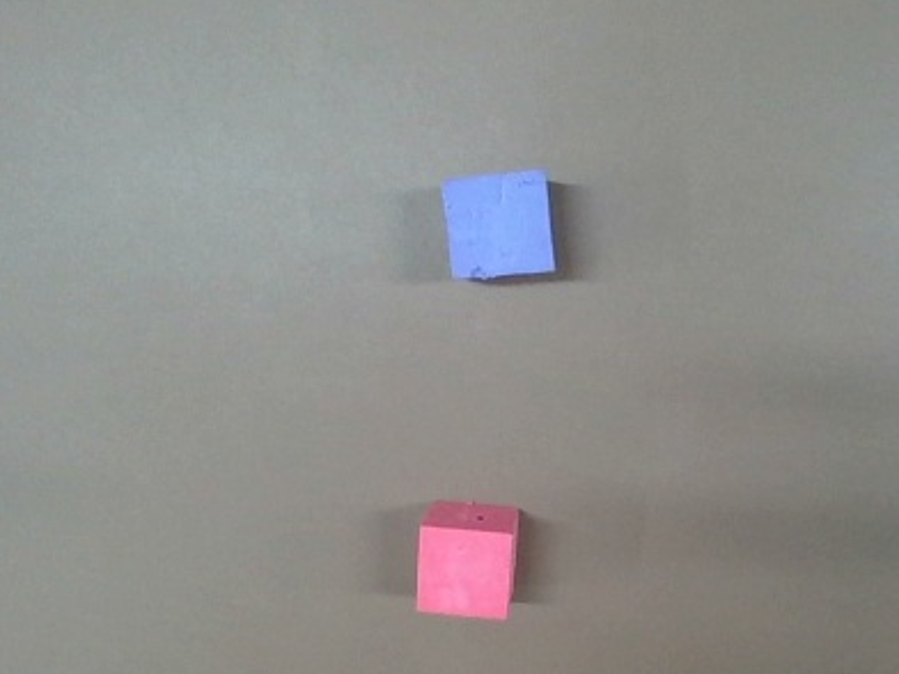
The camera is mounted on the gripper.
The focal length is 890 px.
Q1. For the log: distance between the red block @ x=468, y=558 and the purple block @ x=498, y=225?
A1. 20.7 centimeters

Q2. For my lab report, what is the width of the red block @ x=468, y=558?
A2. 6.3 centimeters

